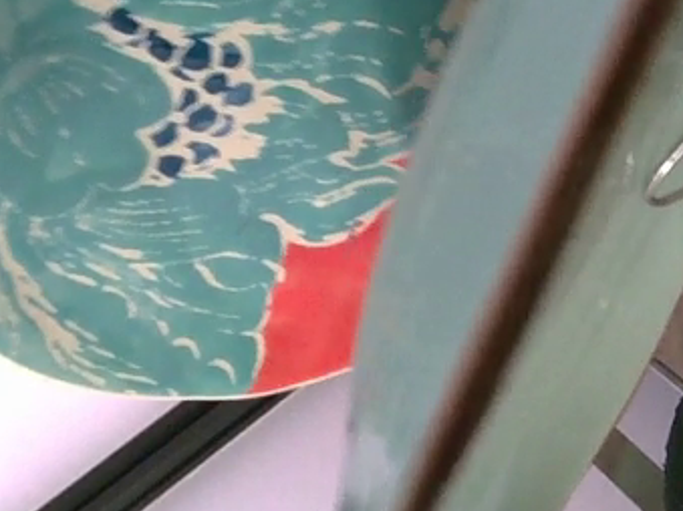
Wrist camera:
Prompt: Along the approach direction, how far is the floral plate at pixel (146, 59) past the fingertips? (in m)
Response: 0.072 m.

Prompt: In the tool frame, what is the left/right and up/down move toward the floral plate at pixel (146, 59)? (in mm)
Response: Left by 29 mm, up by 27 mm.

